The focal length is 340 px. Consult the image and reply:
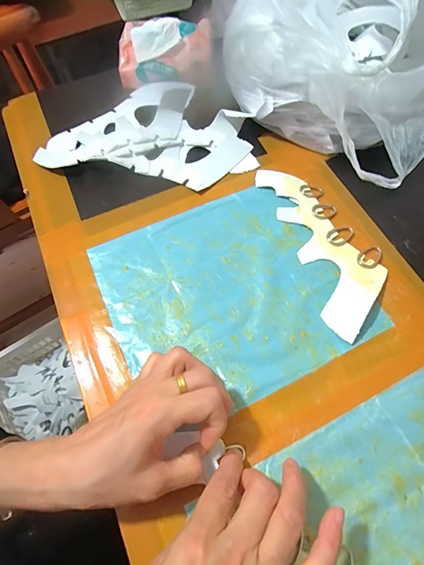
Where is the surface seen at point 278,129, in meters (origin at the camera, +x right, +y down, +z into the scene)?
(0.086, -0.197, 0.435)

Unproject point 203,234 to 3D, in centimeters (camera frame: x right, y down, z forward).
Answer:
(-0.9, -5.4, 37.9)

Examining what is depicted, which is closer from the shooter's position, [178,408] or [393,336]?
[178,408]

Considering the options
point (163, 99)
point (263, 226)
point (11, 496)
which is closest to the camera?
point (11, 496)

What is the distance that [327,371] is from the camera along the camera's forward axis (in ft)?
1.002

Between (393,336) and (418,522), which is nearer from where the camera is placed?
(418,522)

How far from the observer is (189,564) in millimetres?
188

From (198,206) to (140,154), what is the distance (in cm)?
11.2

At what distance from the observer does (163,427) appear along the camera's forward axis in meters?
0.231

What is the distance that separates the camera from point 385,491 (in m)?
0.261

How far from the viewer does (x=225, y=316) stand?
33.5 centimetres

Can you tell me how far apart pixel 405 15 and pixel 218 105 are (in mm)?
218

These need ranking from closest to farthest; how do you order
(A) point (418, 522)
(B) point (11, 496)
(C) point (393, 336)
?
(B) point (11, 496)
(A) point (418, 522)
(C) point (393, 336)

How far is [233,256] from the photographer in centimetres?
36.6

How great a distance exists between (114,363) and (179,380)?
0.092m

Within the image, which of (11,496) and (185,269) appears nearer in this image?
(11,496)

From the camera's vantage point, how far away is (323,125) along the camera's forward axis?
0.400m

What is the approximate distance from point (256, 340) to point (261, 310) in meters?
0.032

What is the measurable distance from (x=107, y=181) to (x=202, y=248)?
0.511ft

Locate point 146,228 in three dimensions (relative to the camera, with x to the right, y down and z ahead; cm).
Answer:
(-7.6, -6.1, 38.7)

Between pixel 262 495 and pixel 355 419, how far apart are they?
0.380 ft

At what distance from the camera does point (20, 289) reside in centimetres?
112.3

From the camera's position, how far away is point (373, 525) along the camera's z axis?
253mm
